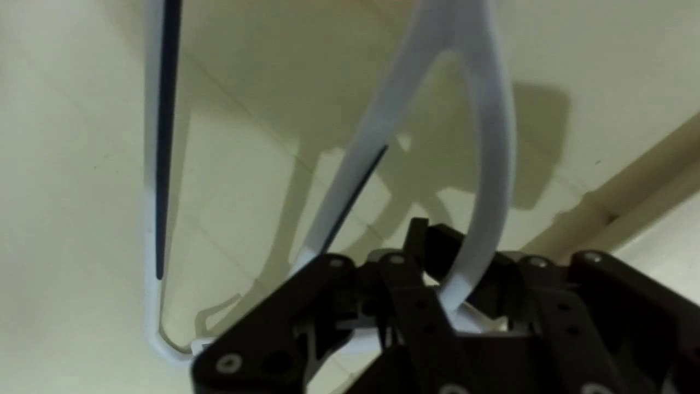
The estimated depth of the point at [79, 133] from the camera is 26.4 centimeters.
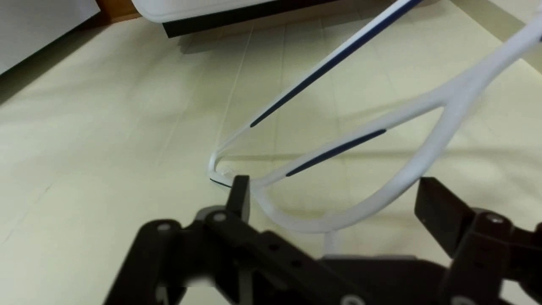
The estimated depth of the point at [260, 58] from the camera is 63.3 centimeters.
